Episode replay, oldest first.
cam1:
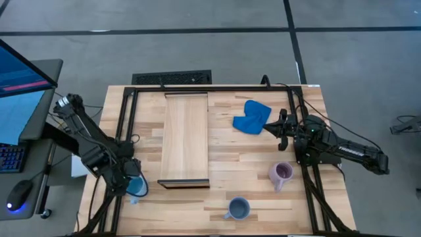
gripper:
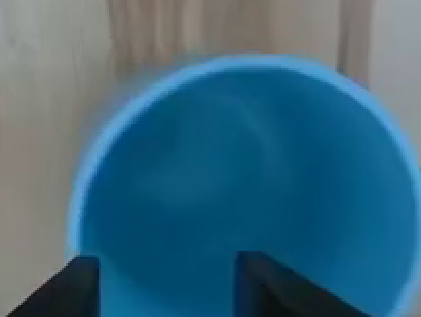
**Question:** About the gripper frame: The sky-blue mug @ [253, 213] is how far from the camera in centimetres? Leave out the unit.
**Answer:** 25.1

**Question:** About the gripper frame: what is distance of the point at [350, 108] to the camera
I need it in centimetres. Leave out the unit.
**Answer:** 18.5

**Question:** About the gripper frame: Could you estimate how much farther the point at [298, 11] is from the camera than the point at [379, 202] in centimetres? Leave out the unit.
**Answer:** 6.0

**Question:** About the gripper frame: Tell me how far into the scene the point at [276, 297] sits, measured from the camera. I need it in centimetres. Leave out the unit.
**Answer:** 9.0

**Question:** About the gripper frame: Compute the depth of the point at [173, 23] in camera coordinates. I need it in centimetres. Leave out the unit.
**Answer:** 24.4

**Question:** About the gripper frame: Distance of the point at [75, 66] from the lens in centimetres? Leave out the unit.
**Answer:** 23.9

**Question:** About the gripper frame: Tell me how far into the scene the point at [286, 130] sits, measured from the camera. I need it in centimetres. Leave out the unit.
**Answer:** 23.7

